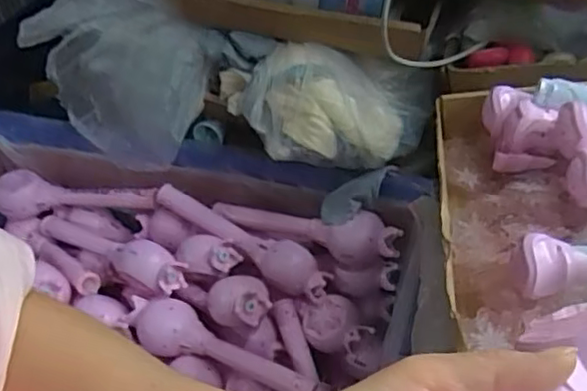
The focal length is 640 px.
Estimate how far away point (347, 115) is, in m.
0.835
